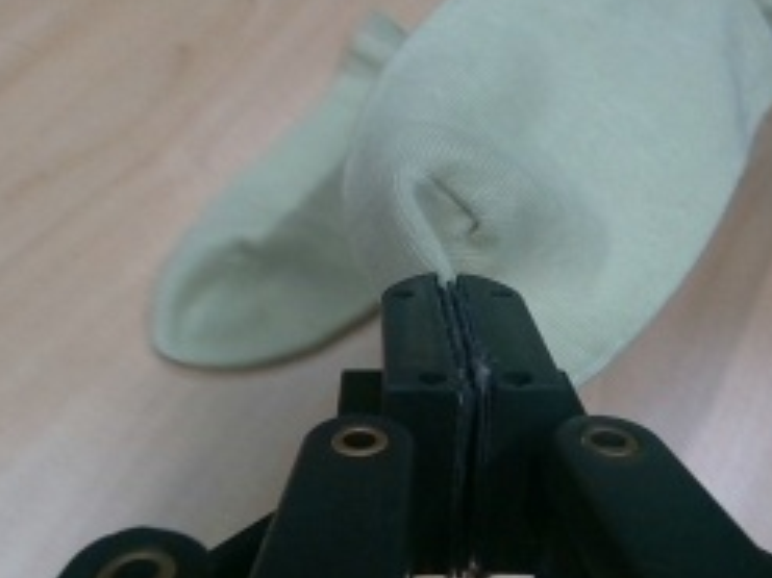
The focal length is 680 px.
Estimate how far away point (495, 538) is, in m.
0.08
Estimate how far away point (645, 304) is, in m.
0.13
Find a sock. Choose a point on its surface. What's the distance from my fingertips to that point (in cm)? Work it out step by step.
Where the fingertips would meet: pixel (442, 351), depth ≈ 11.2 cm
Sock: pixel (576, 92), depth ≈ 13.1 cm
Ahead = object depth - fingertip depth = 13.1 - 11.2 = 1.9 cm
Right of the fingertips ≈ 2.8 cm
Down from the fingertips ≈ -4.9 cm
Distance = √(ahead² + right² + down²) = √(1.9² + 2.8² + (-4.9)²) = 6.0 cm
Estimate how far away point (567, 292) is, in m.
0.12
